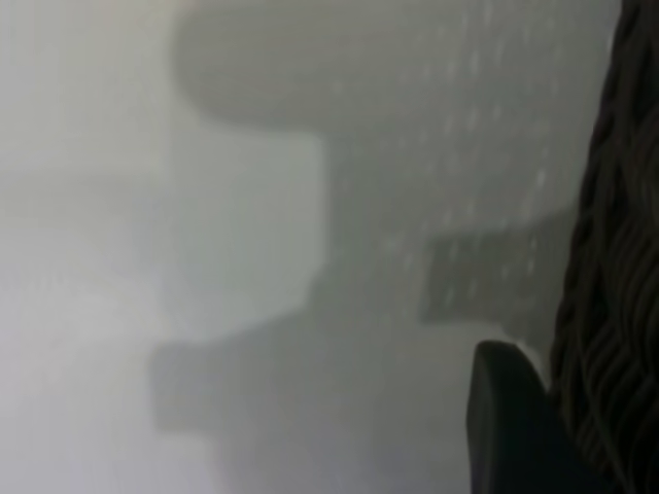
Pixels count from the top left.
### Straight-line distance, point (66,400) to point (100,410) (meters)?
0.009 m

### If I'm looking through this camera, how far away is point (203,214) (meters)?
0.159 m

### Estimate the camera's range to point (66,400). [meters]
0.166 m

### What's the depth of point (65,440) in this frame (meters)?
0.168 m

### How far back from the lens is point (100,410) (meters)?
0.167 m

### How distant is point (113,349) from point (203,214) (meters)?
0.043 m

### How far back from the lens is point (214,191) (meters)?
0.158 m

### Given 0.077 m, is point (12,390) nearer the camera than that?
no

